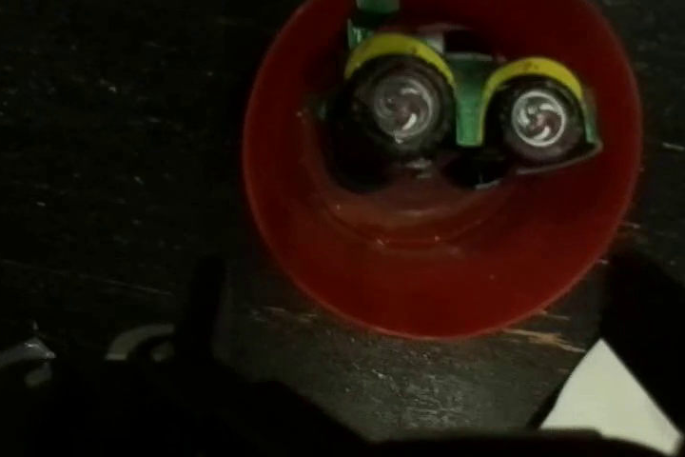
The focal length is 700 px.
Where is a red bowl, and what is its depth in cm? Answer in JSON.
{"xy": [424, 275], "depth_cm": 24.9}
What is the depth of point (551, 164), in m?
0.192
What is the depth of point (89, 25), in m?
0.253
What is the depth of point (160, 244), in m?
0.267
